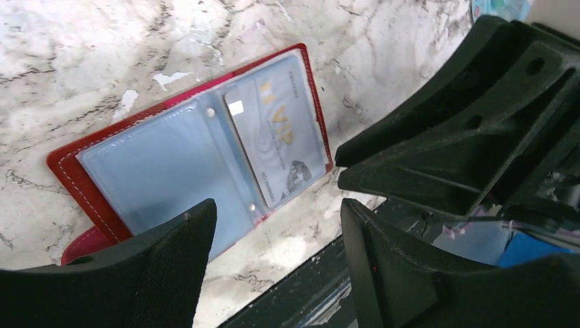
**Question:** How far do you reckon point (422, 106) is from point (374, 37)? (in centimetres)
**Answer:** 10.1

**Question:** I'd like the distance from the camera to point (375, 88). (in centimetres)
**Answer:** 26.8

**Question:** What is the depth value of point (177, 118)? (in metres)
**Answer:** 0.157

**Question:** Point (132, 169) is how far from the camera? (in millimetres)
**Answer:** 148

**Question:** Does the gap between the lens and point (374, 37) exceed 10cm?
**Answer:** Yes.

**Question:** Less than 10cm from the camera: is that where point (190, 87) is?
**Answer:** No.

